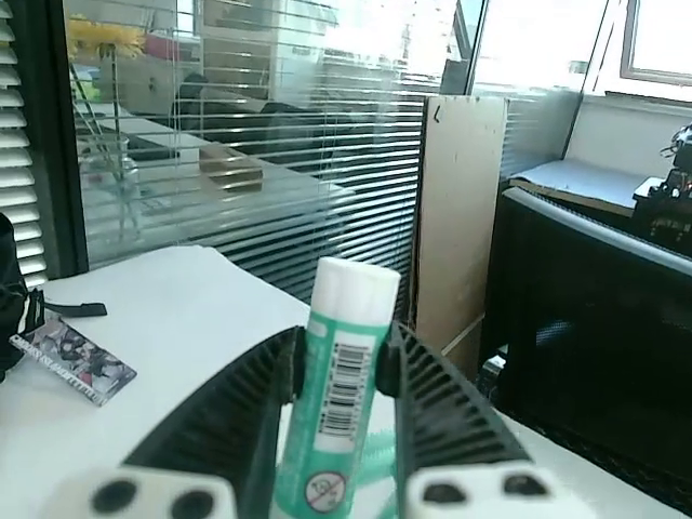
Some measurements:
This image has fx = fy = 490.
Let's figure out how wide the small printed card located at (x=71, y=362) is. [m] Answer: 0.047 metres.
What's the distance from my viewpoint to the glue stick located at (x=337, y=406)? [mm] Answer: 130 millimetres.
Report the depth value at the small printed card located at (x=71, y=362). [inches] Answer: 17.5 inches.
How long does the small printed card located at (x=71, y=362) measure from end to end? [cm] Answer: 9.7 centimetres.
